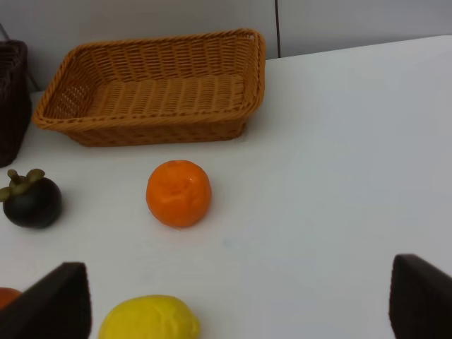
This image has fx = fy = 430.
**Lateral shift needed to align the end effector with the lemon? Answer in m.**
0.059 to the left

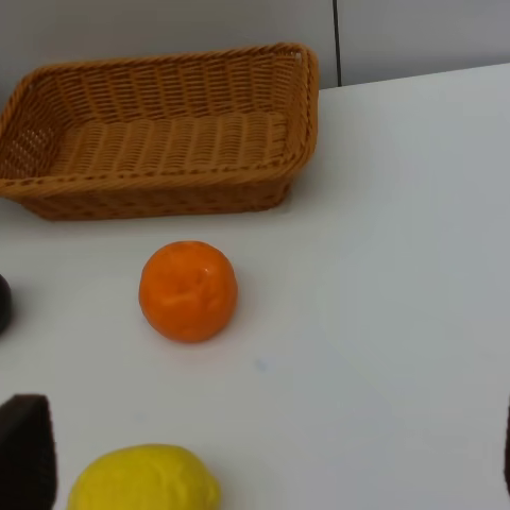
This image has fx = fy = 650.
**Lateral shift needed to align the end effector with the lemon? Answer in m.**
0.060 to the left

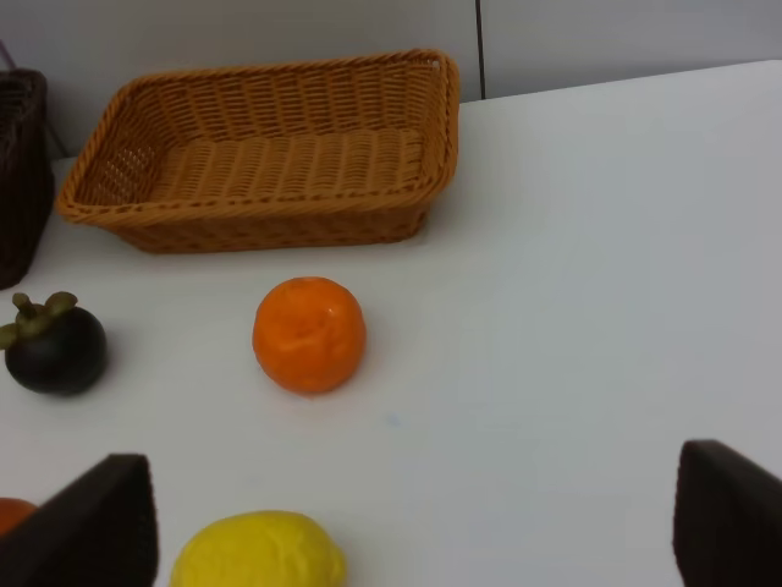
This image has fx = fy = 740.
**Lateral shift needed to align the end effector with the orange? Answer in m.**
0.044 to the left

